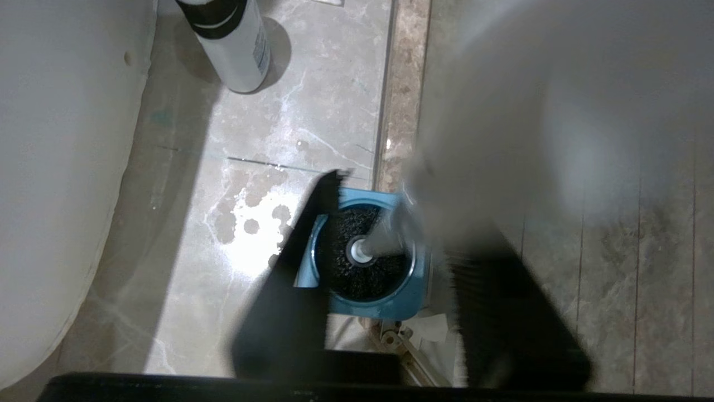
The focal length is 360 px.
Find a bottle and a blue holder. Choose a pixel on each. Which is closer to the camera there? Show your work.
Bottle: at (224, 20), depth ≈ 31.8 cm
Blue holder: at (397, 306), depth ≈ 28.3 cm
Comparison: 28.3 < 31.8
Closer to the camera: blue holder
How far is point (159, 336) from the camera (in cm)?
42.0
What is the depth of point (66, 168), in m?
0.347
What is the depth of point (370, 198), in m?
0.302
